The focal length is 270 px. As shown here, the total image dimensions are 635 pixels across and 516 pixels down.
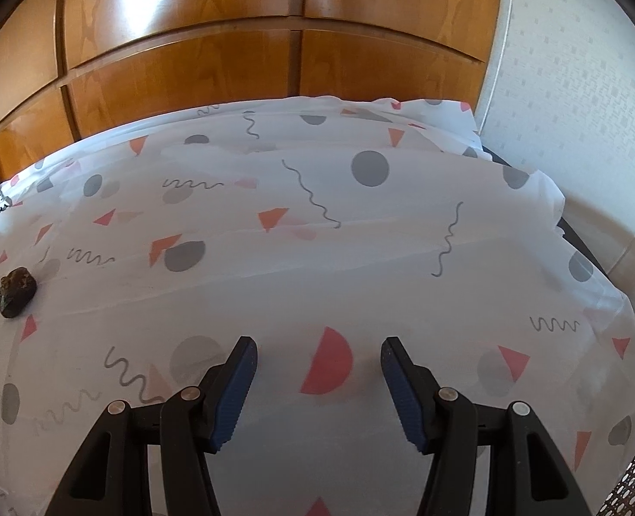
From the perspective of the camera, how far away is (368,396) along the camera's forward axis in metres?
0.11

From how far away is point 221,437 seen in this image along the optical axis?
61 mm

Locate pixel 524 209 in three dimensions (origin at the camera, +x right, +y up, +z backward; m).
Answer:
(0.187, 0.047, -0.184)

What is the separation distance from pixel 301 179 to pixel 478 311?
17.2 cm

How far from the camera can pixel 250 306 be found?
0.14 metres

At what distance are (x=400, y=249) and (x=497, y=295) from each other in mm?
81

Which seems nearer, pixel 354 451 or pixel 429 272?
pixel 354 451

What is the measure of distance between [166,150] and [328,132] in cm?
18.1

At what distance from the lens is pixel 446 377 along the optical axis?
0.12 m

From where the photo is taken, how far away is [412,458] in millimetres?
89

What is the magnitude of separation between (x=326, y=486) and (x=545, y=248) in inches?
9.95

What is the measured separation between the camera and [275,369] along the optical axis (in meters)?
0.12

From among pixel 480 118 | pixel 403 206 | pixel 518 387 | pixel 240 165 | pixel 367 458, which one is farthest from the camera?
pixel 480 118

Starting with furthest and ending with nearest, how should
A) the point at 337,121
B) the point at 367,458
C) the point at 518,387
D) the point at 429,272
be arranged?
the point at 337,121
the point at 429,272
the point at 518,387
the point at 367,458

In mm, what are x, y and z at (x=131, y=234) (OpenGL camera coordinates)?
(-149, 21, -175)

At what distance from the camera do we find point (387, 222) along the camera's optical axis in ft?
0.65

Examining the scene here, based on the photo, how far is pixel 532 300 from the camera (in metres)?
0.15

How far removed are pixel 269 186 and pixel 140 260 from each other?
123mm

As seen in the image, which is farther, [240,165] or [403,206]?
[240,165]

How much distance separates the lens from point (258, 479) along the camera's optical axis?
8.0cm

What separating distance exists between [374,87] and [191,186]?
0.34 m

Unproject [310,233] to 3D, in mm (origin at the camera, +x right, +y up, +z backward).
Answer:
(-5, 17, -184)

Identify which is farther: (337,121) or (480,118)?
(480,118)
